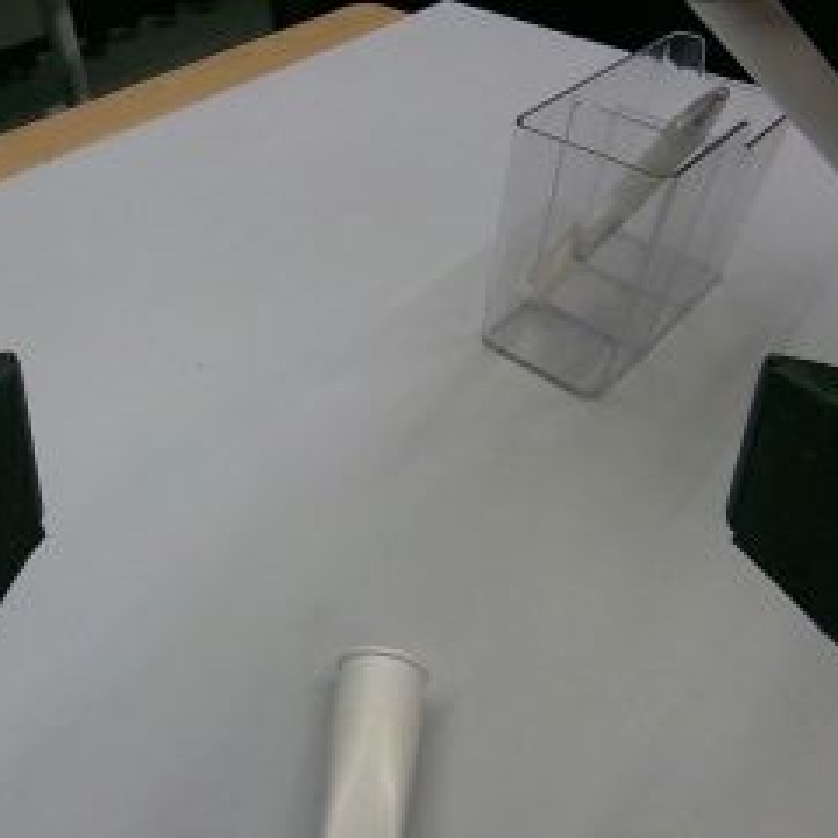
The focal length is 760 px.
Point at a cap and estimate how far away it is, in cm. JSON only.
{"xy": [368, 741], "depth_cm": 19.8}
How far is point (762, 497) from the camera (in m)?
0.08
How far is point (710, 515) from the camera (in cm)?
27.4
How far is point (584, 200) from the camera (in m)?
0.27
